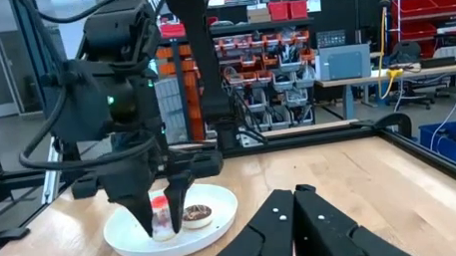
- fingertip aim correction toward the brown donut at (197, 214): 10.2 cm to the left; 21.0 cm down
- forward TCP travel left to the brown donut at (197, 214): 30.7 cm
